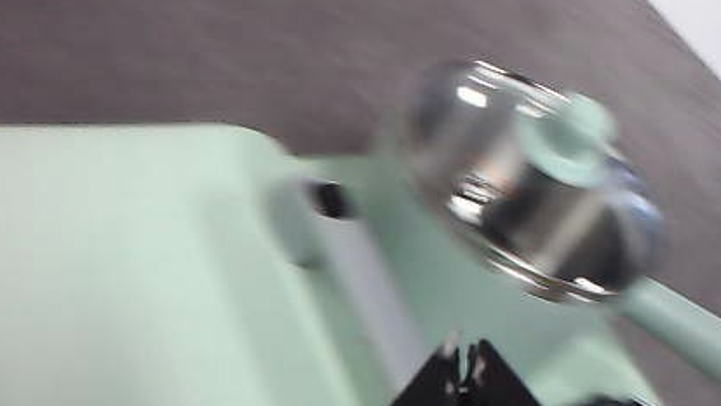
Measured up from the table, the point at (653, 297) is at 12 centimeters.
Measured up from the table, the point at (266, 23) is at 0 centimeters.
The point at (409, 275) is 10 centimeters above the table.
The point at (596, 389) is 6 centimeters above the table.
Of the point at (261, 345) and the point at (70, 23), the point at (70, 23) is lower.
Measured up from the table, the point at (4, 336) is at 9 centimeters.
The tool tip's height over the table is 27 centimeters.
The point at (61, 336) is 9 centimeters above the table.
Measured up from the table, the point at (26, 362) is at 9 centimeters.
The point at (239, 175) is 9 centimeters above the table.
